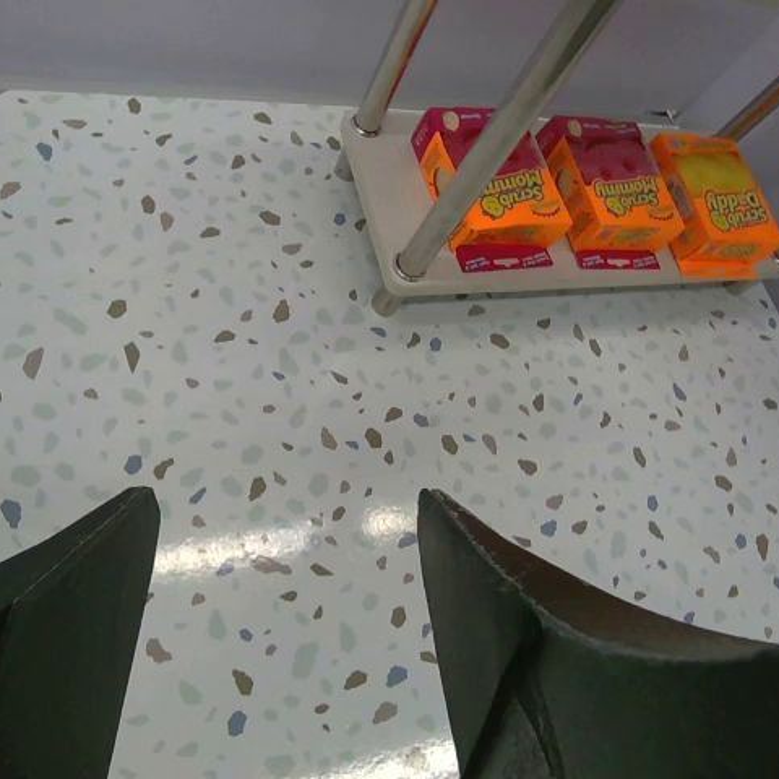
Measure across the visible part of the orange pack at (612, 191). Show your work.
Actual size ~ 13.7 cm
Opposite edges: (590, 119), (631, 248)
Size in pixels = sqrt((631 - 590)**2 + (248 - 119)**2) = 135 px
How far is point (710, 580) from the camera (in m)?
0.577
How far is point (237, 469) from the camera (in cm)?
49.7
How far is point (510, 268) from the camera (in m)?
0.573
